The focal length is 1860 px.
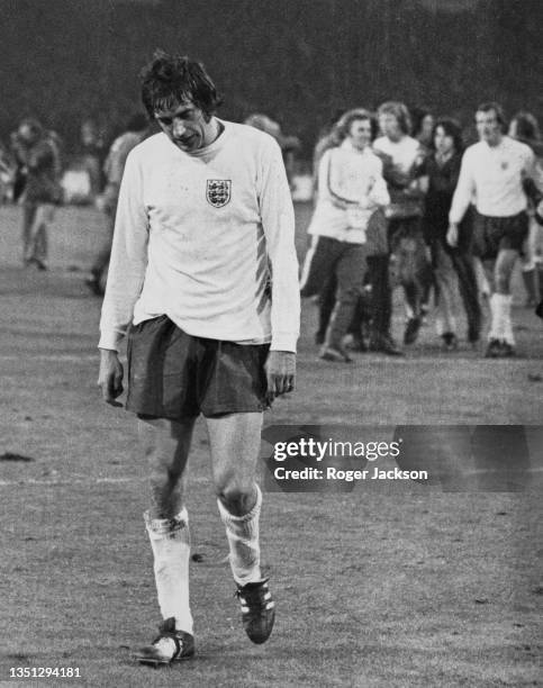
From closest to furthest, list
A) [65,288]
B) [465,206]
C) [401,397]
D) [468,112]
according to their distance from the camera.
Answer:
[401,397]
[465,206]
[65,288]
[468,112]

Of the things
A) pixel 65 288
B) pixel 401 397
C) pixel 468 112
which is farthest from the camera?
pixel 468 112

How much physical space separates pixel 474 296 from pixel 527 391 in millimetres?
2787

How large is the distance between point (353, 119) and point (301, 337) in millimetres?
2586

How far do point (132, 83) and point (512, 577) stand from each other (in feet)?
92.3

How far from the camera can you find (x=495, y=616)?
6.05 metres

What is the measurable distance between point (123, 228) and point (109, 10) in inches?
264

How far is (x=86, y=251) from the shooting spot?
2523 cm

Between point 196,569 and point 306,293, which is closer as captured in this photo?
point 196,569

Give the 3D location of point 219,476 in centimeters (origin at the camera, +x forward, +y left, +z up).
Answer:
(538, 15, -38)

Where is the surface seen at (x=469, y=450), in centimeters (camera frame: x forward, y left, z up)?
(982, -104, -56)

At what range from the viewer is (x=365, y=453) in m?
9.61

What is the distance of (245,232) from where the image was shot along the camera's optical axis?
5.30 metres

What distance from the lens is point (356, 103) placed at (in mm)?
18391

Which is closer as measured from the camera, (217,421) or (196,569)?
(217,421)

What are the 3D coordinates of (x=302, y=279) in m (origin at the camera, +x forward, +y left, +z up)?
(13.50, -0.23, 0.47)

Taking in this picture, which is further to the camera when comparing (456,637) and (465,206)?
(465,206)

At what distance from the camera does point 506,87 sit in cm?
2870

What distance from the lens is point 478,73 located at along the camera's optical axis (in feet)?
84.5

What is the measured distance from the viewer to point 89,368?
12852 mm

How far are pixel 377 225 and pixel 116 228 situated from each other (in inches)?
325

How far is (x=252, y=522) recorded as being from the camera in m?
5.50

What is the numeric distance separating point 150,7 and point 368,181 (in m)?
16.9
